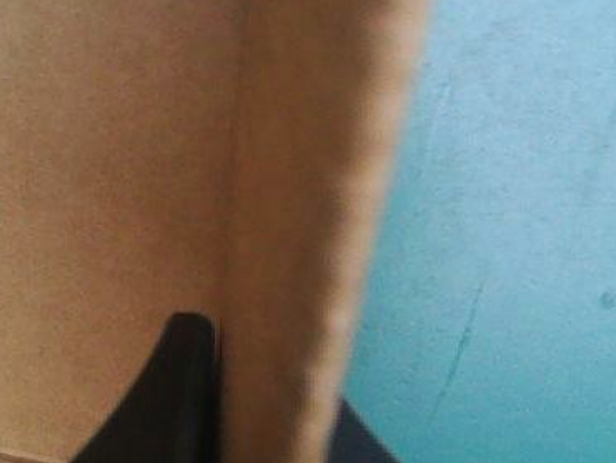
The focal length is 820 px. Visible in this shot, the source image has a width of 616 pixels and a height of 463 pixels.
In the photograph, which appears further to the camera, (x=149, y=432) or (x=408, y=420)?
(x=408, y=420)

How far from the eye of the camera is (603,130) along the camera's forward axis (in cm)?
22.0

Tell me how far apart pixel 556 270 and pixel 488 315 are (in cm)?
2.1

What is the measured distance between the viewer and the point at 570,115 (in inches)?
8.62

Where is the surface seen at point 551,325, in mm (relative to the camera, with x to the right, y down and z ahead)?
(64, 24, 230)

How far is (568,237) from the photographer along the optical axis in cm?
22.5

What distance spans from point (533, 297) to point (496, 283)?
0.033 ft

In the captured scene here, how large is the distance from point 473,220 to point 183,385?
141 mm

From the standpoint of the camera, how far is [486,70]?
0.216 metres

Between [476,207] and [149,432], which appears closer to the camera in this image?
[149,432]

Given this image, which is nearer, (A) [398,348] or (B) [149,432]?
(B) [149,432]

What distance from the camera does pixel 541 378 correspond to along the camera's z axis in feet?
0.762

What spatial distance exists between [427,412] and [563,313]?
1.76 inches

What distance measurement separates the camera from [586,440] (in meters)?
0.236

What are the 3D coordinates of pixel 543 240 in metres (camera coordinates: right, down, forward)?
(0.061, 0.002, 0.225)

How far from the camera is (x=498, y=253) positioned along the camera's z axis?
0.225m

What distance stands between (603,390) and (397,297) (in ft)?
0.194

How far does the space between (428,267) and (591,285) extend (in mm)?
42

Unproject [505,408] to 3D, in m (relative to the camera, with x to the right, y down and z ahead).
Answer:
(0.052, 0.047, 0.234)

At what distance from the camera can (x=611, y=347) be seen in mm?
231

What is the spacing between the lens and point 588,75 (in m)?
0.217
